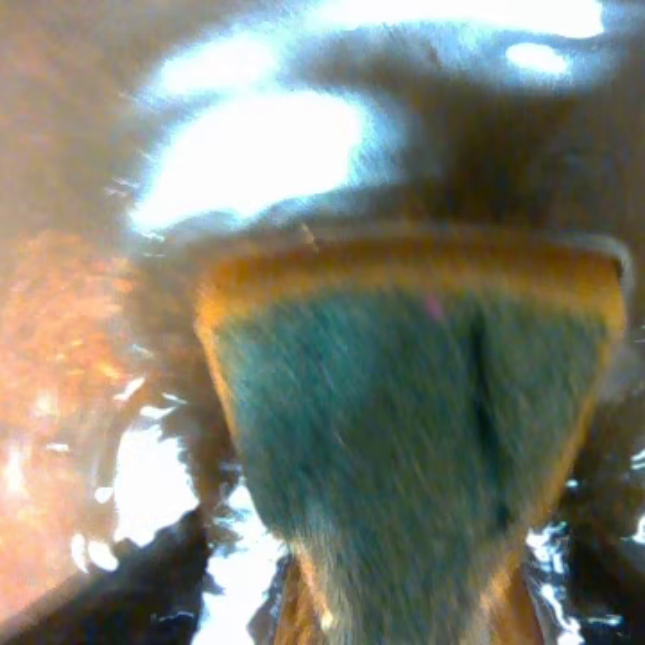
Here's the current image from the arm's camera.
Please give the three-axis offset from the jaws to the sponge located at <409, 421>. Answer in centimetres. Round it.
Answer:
Right by 0 cm / up by 3 cm / back by 1 cm
